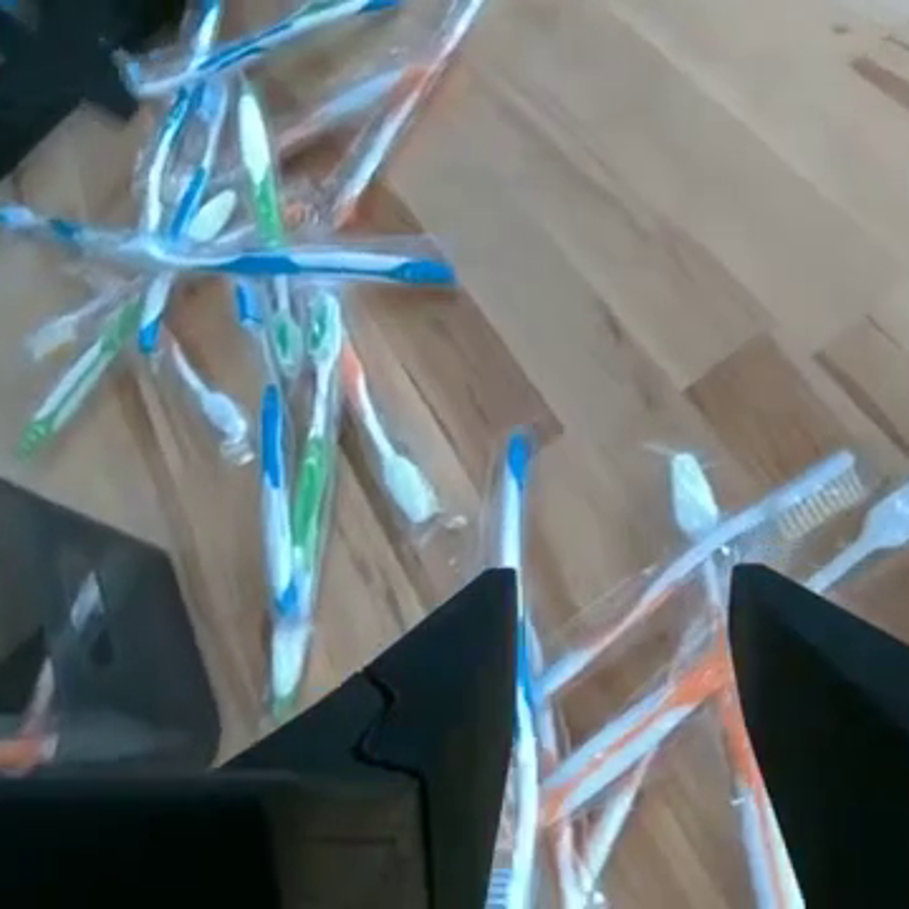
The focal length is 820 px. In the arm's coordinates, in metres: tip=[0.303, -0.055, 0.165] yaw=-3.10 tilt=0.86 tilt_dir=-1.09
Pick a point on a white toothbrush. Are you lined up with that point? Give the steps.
White toothbrush: at (905, 513)
Spot straight below the gripper: (842, 703)
Error right in the image ≈ 0.027 m
Error up in the image ≈ 0.053 m
Image right, in the arm's axes = (cos(yaw), sin(yaw)) = (cos(-3.10), sin(-3.10)) = (-0.999, -0.042)
Image up, in the arm's axes = (-sin(yaw), cos(yaw)) = (0.042, -0.999)
Move = error right × image right + error up × image up = 0.027 × (-0.999, -0.042) + 0.053 × (0.042, -0.999) = (-0.025, -0.054) m
New position = tip + move = (0.303, -0.055) + (-0.025, -0.054) = (0.278, -0.109) m
Distance to move = √((-0.025)² + (-0.054)²) = 0.060 m
Lined up (within 0.02 m)? 0.060 ≥ 0.02, so no
